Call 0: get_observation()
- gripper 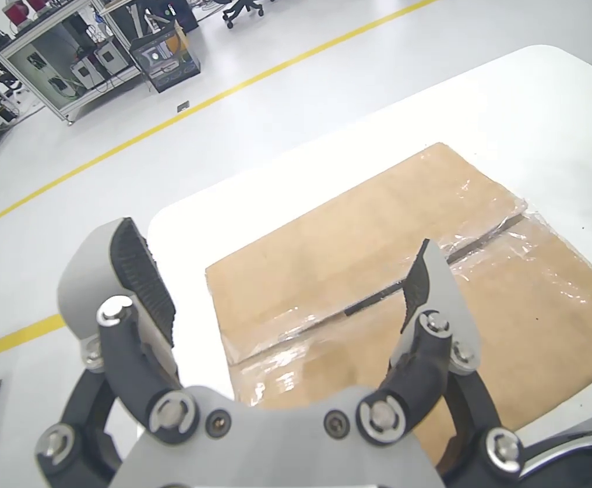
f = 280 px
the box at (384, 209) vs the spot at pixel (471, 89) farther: spot at pixel (471, 89)
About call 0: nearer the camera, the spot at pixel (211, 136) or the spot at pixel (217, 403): spot at pixel (217, 403)
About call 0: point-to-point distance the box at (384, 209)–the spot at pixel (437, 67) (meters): 1.79
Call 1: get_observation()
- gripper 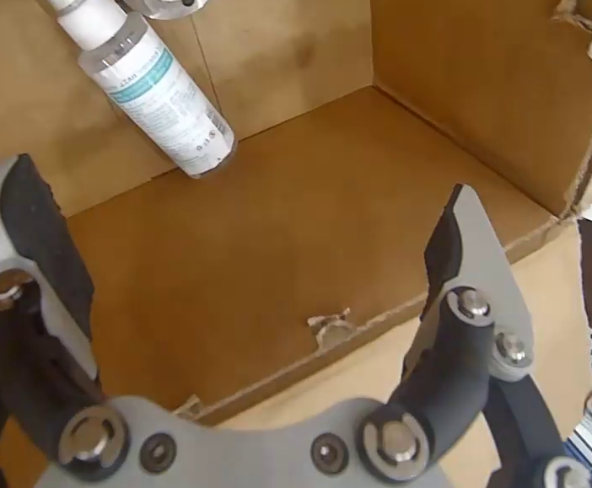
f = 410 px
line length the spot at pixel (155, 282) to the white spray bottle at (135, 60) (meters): 0.11
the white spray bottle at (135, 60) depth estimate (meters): 0.17
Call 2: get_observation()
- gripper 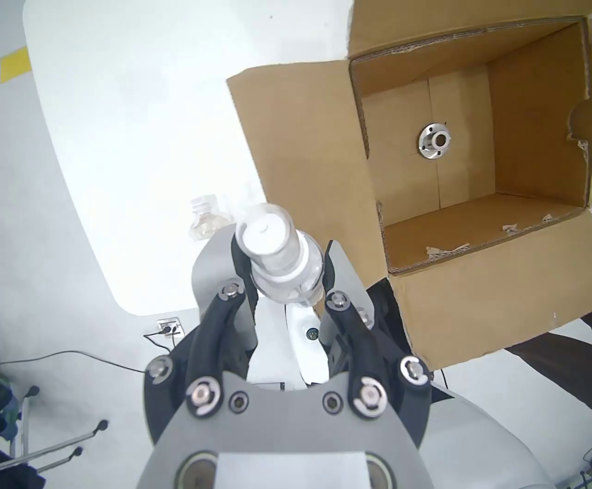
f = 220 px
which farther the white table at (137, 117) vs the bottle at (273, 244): white table
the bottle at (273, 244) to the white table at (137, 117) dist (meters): 0.40
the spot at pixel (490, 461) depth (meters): 0.28
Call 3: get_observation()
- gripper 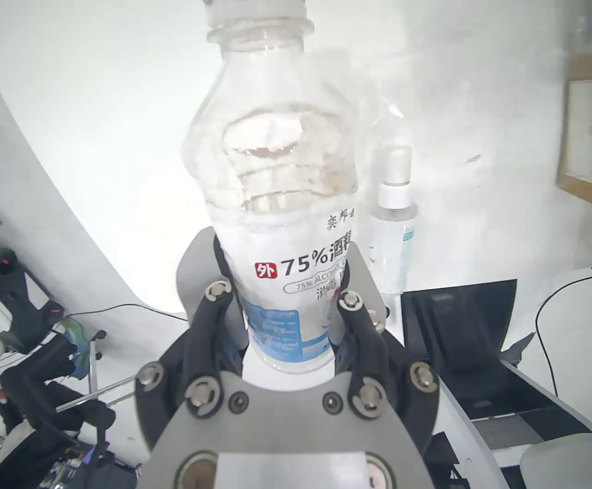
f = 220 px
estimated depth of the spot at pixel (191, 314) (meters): 0.09
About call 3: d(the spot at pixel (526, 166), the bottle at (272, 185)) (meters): 0.25
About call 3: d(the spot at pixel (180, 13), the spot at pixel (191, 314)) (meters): 0.21
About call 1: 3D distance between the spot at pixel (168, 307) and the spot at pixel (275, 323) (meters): 0.05
